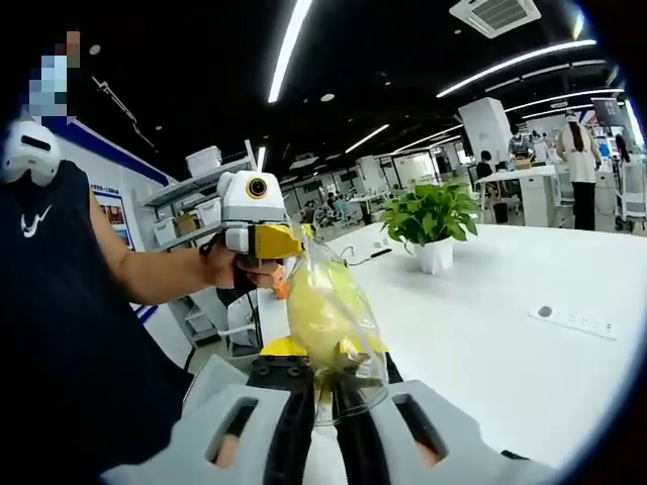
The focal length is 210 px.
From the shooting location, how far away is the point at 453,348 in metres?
0.351

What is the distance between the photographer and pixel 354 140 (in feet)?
18.146

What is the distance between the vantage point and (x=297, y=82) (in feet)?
7.694

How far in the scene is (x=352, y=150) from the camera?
224.41 inches

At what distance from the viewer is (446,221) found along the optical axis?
59.1cm

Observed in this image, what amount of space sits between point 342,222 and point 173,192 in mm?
4567

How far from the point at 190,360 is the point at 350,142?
19.859ft

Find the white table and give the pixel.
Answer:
(505, 354)

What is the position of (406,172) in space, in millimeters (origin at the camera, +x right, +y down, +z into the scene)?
(2283, -1855, 5452)

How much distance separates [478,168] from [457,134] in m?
2.673

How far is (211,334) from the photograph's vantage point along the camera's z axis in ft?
6.895

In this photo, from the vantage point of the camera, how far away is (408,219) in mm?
667

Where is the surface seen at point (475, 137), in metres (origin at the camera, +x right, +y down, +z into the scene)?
(3.895, -2.609, 4.038)

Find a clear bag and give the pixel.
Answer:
(339, 323)

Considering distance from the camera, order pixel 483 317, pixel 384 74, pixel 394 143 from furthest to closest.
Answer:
pixel 394 143 → pixel 384 74 → pixel 483 317

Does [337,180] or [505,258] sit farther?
[337,180]

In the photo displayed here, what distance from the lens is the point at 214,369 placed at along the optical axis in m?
0.327

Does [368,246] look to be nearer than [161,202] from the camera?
Yes

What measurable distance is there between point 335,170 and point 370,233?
4.778 m
